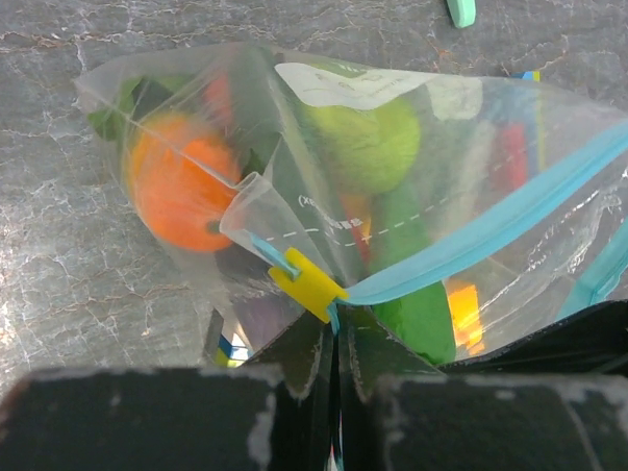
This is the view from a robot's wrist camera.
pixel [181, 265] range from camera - 32 cm.
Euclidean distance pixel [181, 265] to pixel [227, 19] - 18 cm.
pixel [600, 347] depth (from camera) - 14 cm.
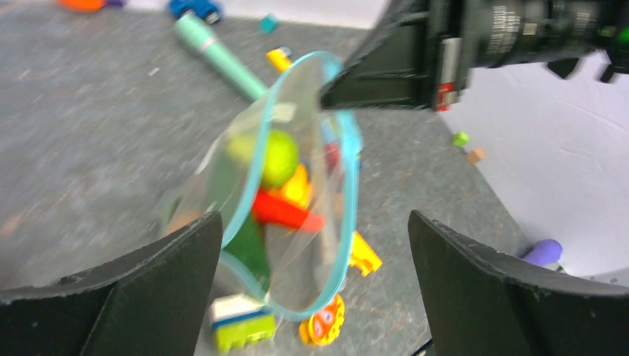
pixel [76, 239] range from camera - 35 cm.
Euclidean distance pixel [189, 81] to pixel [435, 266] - 53 cm.
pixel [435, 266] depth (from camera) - 11 cm.
